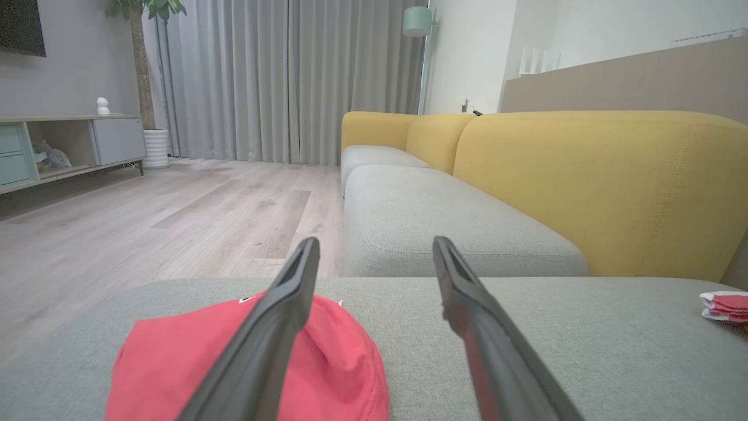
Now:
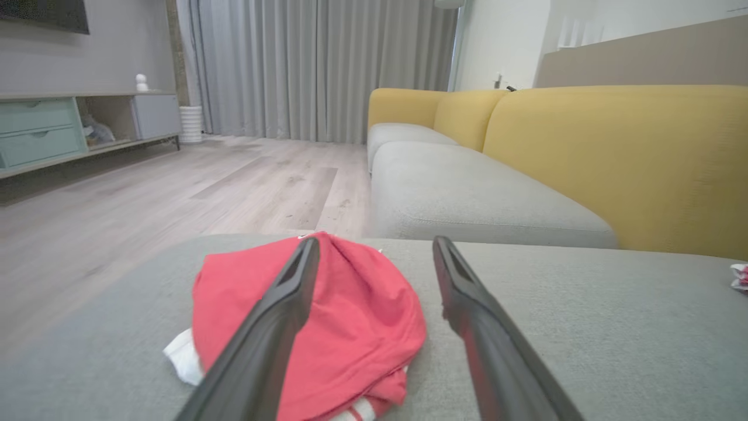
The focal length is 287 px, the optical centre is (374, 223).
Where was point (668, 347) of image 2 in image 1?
[649, 399]
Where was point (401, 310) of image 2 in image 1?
[360, 384]
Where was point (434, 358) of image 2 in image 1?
out of view
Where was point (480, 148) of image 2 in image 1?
[450, 171]
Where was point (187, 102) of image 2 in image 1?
[152, 125]
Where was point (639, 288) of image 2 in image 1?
[613, 326]
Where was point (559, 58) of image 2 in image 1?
[521, 84]
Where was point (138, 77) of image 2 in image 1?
[99, 100]
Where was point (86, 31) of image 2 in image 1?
[42, 54]
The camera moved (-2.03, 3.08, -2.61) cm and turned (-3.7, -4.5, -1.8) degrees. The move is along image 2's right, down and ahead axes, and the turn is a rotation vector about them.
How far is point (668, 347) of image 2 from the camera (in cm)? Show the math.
Same point in image 1: (649, 399)
Lens distortion: too large to triangulate
Depth by eye ≈ 24.8 cm
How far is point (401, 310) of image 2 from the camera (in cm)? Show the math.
Same point in image 1: (360, 384)
Lens distortion: small
Without the rotation = (360, 384) rotated by (3.7, 4.5, 1.8) degrees = (378, 360)
Disparity in y = 360 − 310 = 50 px
Pixels from centre = 360 − 223 = 137 px
Depth = (focal length × move down − pixels from centre × move ahead) / disparity = (287 × 3.08 − 137 × (-2.61)) / 50 = (883.96 − (-357.57)) / 50 = 1241.53 / 50 = 24.8 cm
